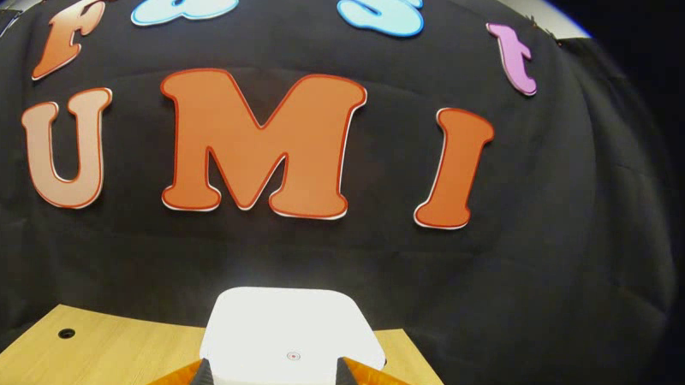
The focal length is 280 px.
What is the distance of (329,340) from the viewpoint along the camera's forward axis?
26.5 centimetres

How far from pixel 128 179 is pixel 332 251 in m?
0.45

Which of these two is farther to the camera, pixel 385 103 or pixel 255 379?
pixel 385 103

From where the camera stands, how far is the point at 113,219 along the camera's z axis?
1.382 feet

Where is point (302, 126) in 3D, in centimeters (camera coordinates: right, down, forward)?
(-6.4, -13.5, 47.5)

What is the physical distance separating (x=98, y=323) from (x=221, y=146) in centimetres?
66.1

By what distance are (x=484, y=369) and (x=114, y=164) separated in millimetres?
1126

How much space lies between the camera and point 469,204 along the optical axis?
1.994 ft

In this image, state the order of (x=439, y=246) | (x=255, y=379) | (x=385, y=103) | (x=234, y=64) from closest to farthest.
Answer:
(x=255, y=379)
(x=234, y=64)
(x=385, y=103)
(x=439, y=246)

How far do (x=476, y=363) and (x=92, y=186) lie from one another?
1129mm

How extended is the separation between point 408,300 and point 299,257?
336mm

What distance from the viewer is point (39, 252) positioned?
1.207 ft

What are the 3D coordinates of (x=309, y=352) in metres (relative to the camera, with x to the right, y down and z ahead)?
(-0.026, 0.185, 0.237)

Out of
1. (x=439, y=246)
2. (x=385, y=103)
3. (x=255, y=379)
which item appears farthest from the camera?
(x=439, y=246)

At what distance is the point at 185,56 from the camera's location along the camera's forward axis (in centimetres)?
38.7

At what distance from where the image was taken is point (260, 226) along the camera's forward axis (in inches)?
19.97

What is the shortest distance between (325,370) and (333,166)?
1.261 ft

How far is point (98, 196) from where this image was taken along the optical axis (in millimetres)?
399

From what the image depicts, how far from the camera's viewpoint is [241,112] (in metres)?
0.44

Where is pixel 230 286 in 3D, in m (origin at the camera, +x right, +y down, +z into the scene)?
(-0.242, 0.232, 0.533)

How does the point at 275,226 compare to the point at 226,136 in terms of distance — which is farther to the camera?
the point at 275,226

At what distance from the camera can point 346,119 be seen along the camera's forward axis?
491 mm

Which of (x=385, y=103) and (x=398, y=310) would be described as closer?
(x=385, y=103)
